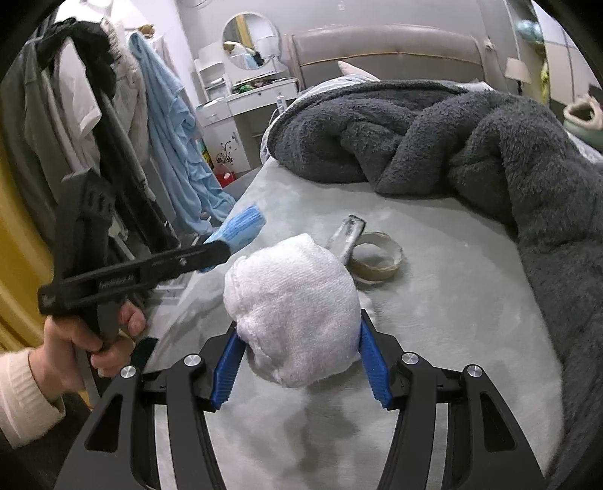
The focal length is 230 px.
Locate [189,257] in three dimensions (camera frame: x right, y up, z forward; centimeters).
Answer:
(-7.8, -0.2, 14.9)

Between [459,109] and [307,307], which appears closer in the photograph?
[307,307]

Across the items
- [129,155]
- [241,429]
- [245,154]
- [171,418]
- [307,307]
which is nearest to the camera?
[171,418]

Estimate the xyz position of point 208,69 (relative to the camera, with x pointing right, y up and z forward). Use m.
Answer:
(-0.732, 1.454, 1.283)

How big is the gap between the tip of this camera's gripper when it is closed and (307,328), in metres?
0.04

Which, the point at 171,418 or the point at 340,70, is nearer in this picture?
the point at 171,418

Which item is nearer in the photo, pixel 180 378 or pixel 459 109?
pixel 180 378

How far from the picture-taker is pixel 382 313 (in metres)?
0.18

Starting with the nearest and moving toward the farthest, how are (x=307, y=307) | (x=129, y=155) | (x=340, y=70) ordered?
(x=307, y=307) → (x=129, y=155) → (x=340, y=70)

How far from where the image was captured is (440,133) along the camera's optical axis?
0.21 meters

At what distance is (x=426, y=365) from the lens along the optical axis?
6.7 cm

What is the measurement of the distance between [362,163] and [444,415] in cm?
32.4

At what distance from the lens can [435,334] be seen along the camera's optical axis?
152mm

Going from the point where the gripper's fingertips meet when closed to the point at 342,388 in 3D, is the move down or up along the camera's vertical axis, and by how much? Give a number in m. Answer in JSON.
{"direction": "down", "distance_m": 0.058}

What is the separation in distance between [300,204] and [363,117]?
166mm

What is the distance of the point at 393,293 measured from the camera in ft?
0.63

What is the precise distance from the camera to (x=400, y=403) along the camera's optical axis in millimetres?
61

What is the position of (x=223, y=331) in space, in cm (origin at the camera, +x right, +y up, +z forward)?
(-7.4, -7.3, 20.4)

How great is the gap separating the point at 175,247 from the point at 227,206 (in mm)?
689

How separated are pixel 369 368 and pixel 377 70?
1702 millimetres

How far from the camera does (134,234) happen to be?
780 millimetres

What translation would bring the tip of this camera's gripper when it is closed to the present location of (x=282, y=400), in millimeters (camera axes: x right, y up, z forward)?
(-15, -70, 15)

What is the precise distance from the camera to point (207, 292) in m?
0.26

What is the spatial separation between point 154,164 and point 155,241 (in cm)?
56.0

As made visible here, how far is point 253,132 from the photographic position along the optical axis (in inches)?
63.25

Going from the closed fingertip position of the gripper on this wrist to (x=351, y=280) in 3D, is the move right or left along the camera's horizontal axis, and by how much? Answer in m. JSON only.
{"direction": "right", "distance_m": 0.022}

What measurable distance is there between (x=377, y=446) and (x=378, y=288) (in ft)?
0.44
